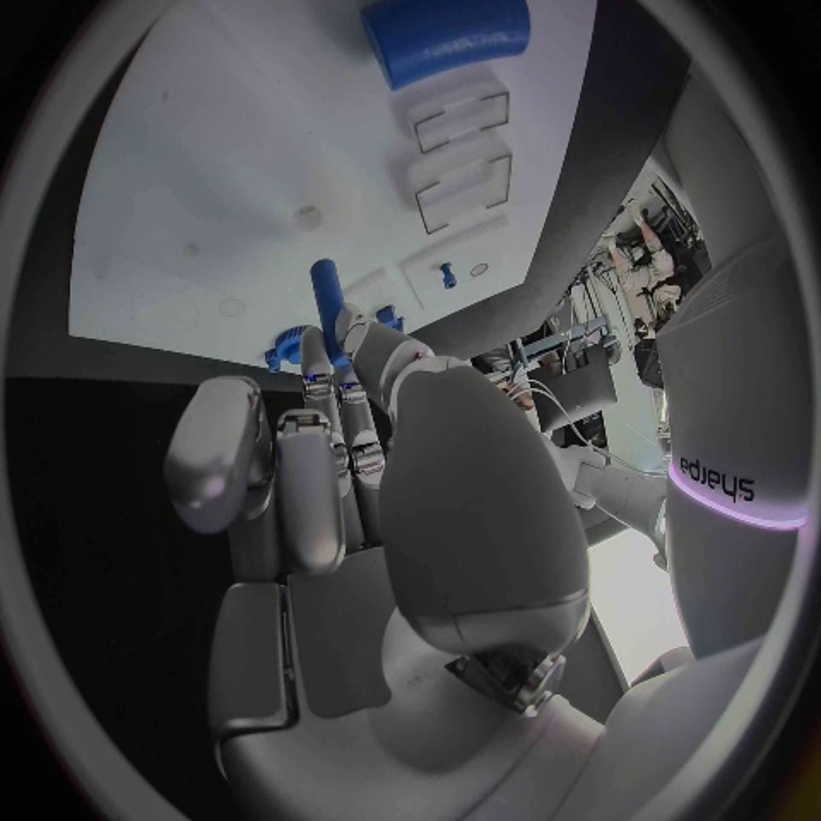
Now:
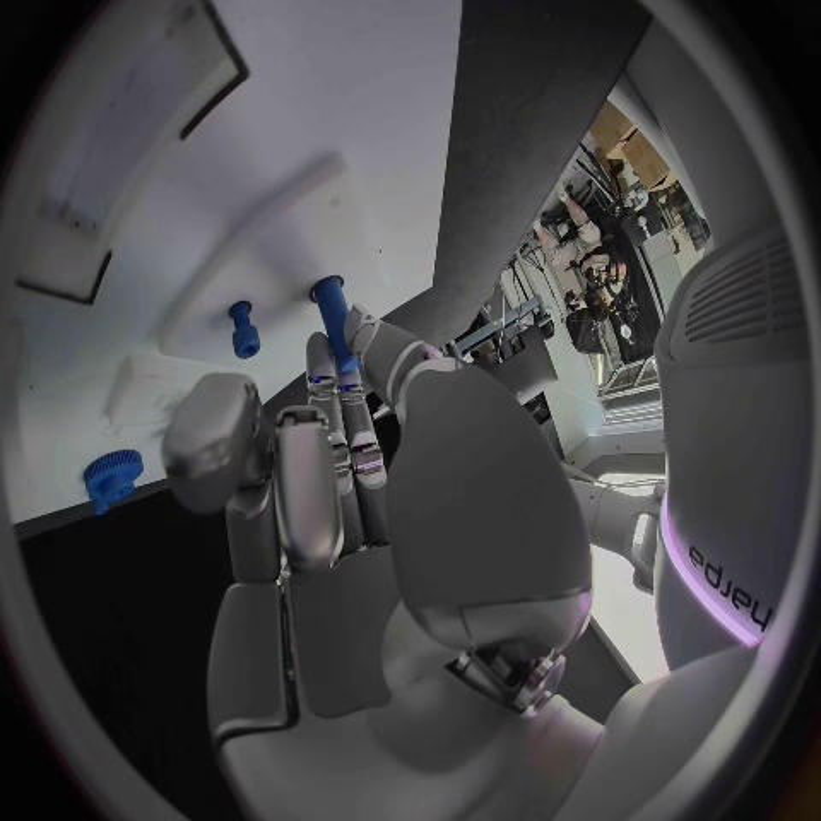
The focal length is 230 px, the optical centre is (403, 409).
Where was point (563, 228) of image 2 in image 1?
[638, 252]
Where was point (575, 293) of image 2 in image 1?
[644, 321]
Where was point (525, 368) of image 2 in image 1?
[586, 384]
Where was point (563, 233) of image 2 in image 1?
[637, 257]
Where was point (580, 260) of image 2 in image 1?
[652, 288]
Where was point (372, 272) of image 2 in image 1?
[496, 266]
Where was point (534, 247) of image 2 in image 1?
[608, 267]
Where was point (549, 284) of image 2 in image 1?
[620, 308]
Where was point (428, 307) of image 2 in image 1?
[515, 298]
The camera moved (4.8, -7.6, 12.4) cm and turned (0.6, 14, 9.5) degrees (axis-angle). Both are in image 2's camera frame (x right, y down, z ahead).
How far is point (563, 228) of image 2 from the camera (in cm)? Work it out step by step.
In image 1: (638, 252)
Lens distortion: too large to triangulate
Depth ≈ 193.6 cm
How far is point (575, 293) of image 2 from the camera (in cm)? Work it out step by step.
In image 1: (644, 321)
Lens distortion: too large to triangulate
Depth ≈ 217.8 cm
